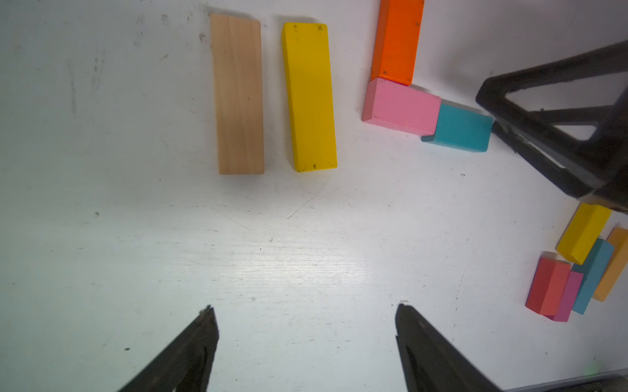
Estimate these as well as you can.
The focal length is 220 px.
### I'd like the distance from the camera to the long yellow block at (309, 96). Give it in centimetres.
14.9 centimetres

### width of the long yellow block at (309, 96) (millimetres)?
30 millimetres

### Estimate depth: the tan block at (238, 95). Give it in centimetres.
13.9 centimetres

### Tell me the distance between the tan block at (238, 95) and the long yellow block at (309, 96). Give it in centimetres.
4.6 centimetres

